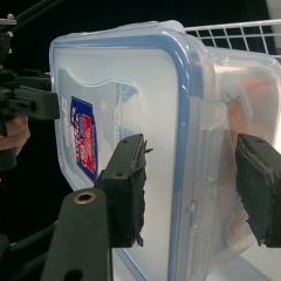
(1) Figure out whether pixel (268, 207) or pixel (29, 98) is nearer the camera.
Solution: Pixel (268, 207)
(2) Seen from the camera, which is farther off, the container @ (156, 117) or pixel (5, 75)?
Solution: Pixel (5, 75)
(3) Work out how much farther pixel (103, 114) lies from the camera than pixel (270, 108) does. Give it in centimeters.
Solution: Around 6.4 cm
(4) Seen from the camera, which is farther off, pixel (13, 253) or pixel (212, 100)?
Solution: Pixel (212, 100)
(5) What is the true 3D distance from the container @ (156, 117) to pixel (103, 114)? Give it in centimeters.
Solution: Around 8.4 cm
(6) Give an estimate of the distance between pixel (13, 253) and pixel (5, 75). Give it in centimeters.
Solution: Around 26.7 cm
